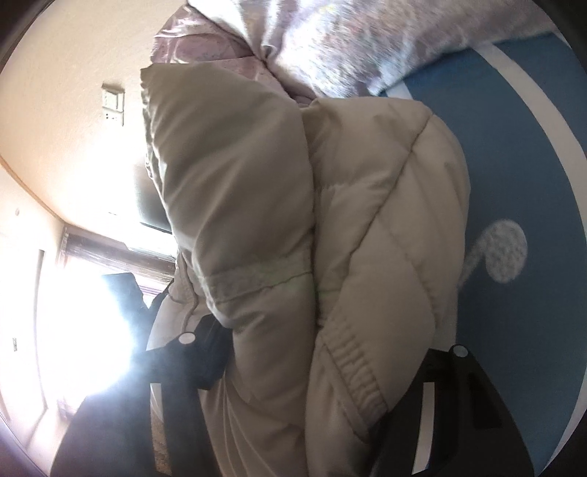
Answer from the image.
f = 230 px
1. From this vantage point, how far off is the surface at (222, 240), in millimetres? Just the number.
69
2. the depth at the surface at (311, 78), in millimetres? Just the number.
221
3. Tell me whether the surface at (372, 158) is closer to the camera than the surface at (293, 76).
yep
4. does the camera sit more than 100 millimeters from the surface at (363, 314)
nope
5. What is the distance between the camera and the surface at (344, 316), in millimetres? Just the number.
66
